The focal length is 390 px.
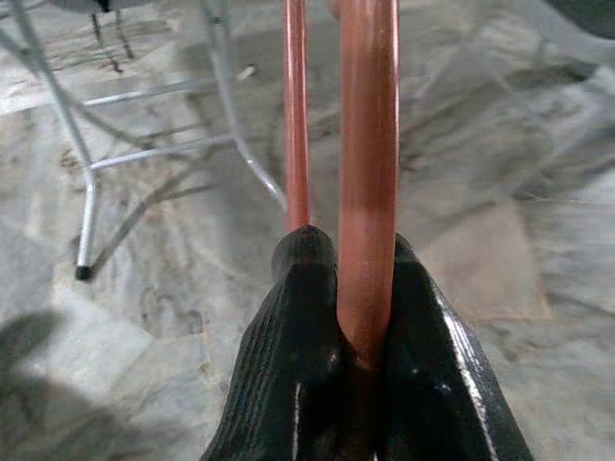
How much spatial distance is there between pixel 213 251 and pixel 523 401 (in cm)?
69.9

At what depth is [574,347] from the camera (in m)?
0.798

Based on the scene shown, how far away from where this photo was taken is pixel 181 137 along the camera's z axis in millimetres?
1075

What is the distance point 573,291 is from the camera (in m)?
0.854

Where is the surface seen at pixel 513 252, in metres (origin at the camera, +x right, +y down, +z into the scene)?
(0.474, 0.058, 0.897)

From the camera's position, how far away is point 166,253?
0.896m

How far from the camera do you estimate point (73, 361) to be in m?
0.784

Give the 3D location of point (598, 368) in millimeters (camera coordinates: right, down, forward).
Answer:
(580, 282, 779)

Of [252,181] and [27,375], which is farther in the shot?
[252,181]

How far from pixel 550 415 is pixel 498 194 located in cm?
50.1

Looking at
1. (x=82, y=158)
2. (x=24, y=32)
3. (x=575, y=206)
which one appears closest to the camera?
(x=24, y=32)

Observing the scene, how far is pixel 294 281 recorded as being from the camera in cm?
6.5

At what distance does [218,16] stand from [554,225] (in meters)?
0.882

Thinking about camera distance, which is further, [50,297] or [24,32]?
[50,297]

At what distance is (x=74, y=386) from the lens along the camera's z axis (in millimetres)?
764

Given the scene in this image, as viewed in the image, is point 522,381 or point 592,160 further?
point 592,160

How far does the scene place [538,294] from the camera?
33.43 inches

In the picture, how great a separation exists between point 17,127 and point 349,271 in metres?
1.370

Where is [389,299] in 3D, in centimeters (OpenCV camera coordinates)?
(1.3, 1.1, 6.2)

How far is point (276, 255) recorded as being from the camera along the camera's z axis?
92mm

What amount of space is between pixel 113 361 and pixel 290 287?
2.807 ft

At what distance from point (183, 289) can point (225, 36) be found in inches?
21.20

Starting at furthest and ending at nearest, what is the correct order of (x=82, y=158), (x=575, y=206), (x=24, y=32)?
(x=575, y=206)
(x=82, y=158)
(x=24, y=32)
